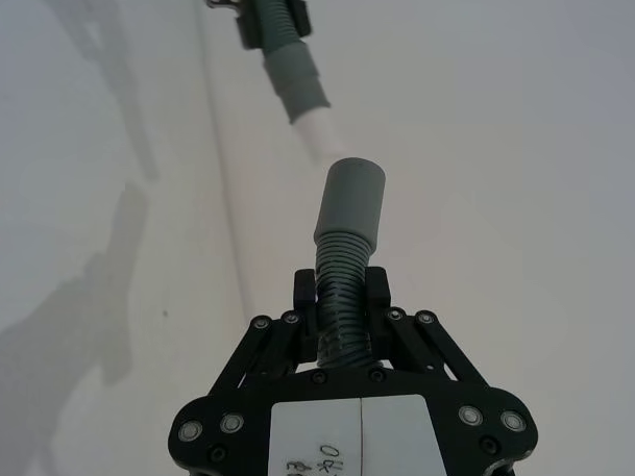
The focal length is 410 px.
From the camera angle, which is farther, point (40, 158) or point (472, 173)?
point (472, 173)

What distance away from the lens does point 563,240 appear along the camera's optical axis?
439 millimetres

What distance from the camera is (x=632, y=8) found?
42.1 centimetres

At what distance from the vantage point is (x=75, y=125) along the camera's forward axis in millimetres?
243

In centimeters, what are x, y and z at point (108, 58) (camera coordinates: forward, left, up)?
(28.4, 14.4, 12.4)

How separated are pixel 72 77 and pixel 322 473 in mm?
265

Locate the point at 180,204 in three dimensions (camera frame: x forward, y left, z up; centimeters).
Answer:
(32.0, 10.6, 2.6)

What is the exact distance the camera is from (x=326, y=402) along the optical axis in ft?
0.353

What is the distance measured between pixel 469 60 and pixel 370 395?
43.8 centimetres

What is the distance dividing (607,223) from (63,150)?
0.499 metres

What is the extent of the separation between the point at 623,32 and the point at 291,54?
1.384ft

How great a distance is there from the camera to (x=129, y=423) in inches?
8.98

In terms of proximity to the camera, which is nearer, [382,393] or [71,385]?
[382,393]

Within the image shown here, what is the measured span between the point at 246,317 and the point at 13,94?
235 millimetres

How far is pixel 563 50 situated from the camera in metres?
0.431

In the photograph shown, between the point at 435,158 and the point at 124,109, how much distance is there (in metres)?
0.309

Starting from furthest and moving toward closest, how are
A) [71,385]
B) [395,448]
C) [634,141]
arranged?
[634,141] → [71,385] → [395,448]

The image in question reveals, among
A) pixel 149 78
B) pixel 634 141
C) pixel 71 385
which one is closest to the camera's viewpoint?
pixel 71 385

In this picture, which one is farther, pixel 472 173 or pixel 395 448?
pixel 472 173

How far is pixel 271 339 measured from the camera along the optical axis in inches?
5.67

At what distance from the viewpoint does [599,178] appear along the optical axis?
17.03 inches

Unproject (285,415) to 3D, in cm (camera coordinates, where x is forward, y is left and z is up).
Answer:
(10.5, 0.8, -4.6)

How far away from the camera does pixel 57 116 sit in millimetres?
233
